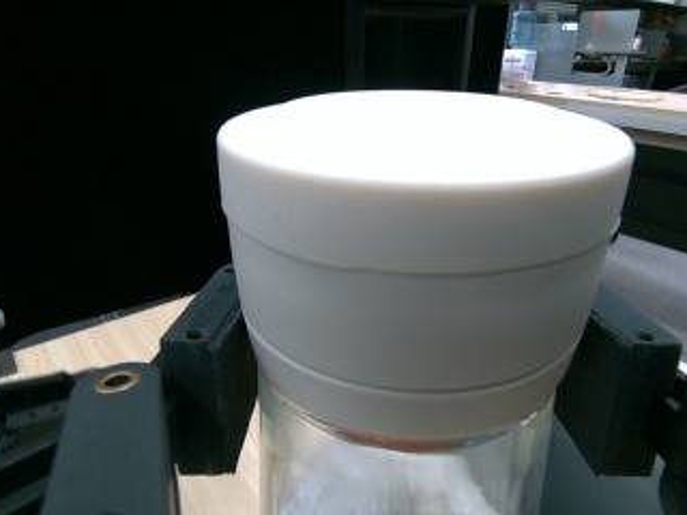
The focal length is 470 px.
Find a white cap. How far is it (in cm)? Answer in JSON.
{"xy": [424, 202], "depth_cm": 4.6}
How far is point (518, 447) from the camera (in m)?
0.069
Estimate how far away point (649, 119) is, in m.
1.344
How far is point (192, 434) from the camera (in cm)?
7.4
